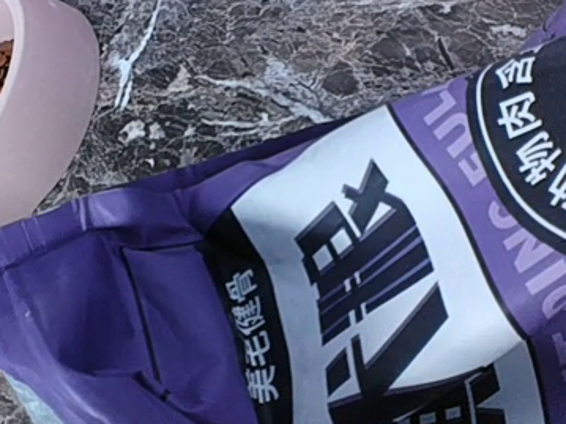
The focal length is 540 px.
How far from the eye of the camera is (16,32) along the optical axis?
0.832 ft

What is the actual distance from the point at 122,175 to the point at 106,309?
7.46 inches

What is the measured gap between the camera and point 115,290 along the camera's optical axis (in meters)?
0.095

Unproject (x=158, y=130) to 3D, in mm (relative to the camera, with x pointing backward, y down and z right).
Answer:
(-268, -42, -63)

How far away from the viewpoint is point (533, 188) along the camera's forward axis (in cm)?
9.1

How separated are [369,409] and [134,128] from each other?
21.4 cm

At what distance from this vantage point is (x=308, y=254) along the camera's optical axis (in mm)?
111

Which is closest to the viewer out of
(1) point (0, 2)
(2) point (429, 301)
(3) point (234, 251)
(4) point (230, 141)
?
(2) point (429, 301)

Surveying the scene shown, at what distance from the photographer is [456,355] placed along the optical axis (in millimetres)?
92

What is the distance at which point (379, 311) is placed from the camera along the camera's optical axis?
100mm

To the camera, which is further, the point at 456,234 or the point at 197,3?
the point at 197,3

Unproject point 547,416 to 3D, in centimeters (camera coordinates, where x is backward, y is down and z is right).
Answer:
(-9.8, 4.2, 5.5)

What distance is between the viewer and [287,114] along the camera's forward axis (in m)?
0.244

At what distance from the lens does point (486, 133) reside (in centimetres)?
9.8

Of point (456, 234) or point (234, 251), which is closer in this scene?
point (456, 234)

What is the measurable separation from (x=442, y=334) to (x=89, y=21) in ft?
0.962

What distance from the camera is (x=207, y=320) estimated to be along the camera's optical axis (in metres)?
0.103

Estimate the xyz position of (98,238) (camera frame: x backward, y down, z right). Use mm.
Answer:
(-100, 5, -35)

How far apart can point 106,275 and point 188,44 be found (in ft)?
0.671

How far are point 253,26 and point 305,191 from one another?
0.175m

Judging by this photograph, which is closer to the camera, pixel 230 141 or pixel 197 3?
pixel 230 141

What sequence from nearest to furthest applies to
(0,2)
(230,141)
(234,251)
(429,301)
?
(429,301) < (234,251) < (230,141) < (0,2)

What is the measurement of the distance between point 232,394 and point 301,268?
30mm
